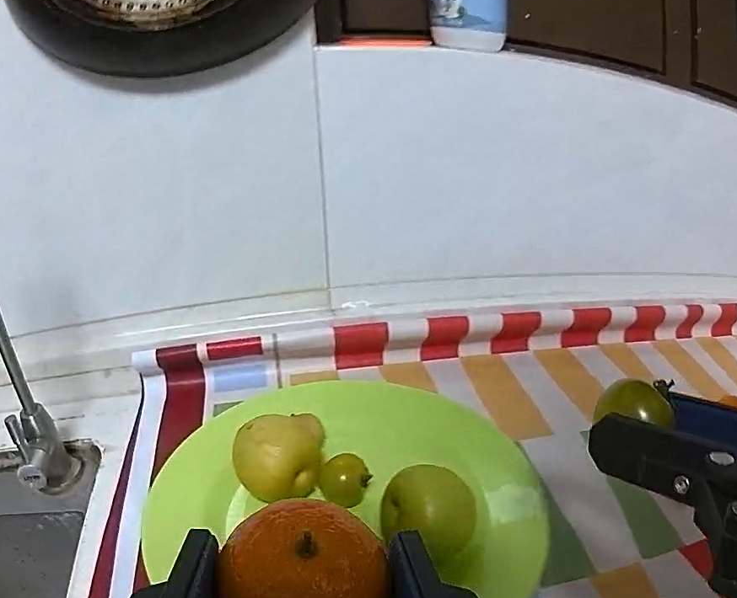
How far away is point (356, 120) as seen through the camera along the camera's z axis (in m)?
0.358

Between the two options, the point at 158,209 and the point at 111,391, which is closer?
the point at 158,209

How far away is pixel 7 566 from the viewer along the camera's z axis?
23.7 cm

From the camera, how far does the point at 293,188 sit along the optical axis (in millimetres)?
368

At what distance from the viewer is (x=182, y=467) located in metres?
0.279

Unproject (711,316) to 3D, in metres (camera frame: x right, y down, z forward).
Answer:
(0.370, -0.003, 0.473)

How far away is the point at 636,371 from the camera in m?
0.417

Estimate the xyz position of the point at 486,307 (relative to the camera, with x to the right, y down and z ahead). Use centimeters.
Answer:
(9.9, 0.4, 42.6)

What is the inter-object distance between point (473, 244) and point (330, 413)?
0.599ft

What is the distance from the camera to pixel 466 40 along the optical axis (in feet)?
1.190

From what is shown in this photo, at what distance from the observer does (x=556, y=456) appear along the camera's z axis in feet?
1.043

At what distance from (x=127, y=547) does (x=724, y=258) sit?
62.0 centimetres

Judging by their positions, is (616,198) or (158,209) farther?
(616,198)

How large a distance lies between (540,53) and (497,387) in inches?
12.00

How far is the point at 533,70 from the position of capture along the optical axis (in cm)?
36.6

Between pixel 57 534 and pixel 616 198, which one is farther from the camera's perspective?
pixel 616 198

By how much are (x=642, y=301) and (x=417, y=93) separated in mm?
287
